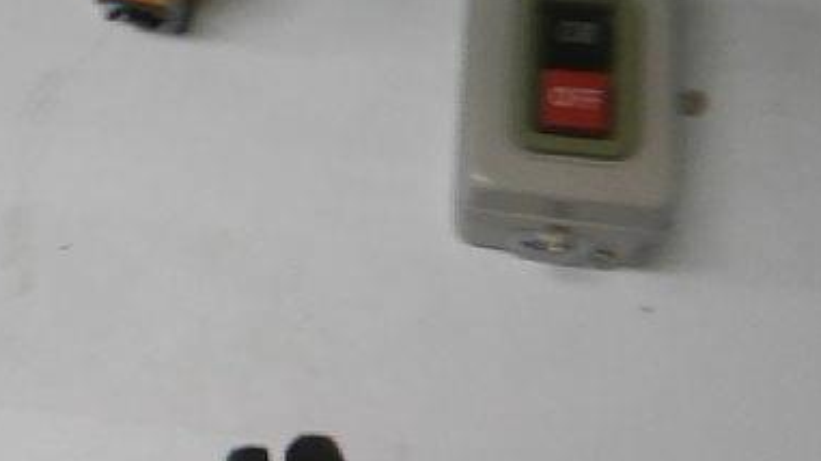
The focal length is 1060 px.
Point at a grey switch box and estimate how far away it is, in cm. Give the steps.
Pixel: (569, 91)
Edge pixels: (463, 75), (676, 86)
Size in pixels = sqrt((676 - 463)**2 + (86 - 75)**2) = 213 px
True size ~ 5.9 cm
Depth = focal length * true size / size in pixels = 1060 * 5.9 / 213 = 29.4 cm
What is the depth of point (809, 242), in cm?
33.5
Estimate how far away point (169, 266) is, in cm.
33.9
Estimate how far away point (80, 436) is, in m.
0.321
